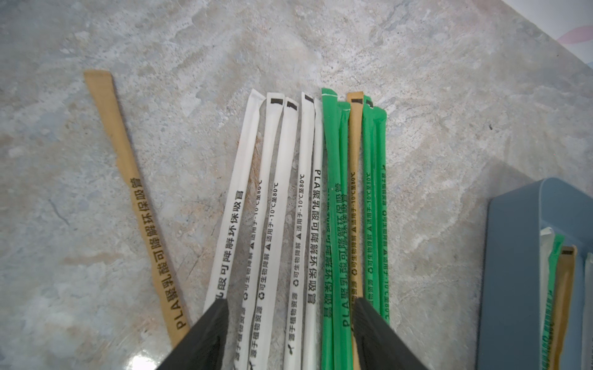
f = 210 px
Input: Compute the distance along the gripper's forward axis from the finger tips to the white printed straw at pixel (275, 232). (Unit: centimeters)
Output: About 5.4 cm.
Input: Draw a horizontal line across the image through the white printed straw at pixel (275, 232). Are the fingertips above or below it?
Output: In the image, the fingertips are below the white printed straw at pixel (275, 232).
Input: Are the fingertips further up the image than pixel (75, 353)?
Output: Yes.
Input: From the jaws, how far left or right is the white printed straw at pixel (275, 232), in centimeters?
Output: Looks like 1.3 cm left.
